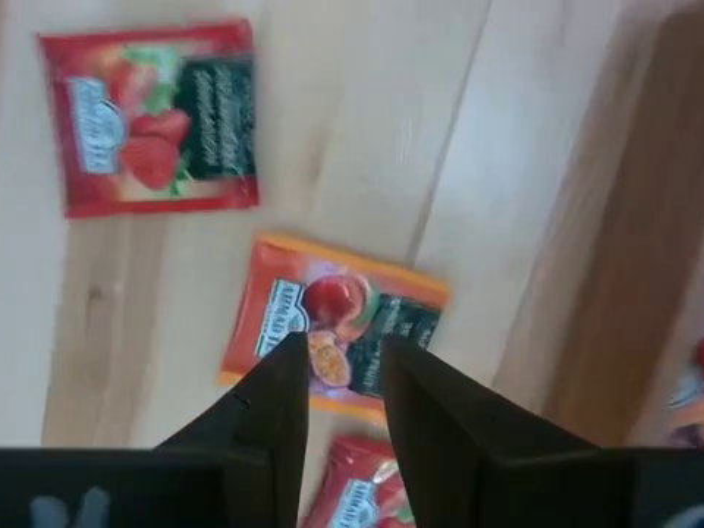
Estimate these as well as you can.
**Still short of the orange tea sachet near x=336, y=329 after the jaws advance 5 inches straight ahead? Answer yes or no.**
No

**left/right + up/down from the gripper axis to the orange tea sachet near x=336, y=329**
Right: 0.1 inches / down: 1.2 inches

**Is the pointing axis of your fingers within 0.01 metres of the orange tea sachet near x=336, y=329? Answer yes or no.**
No

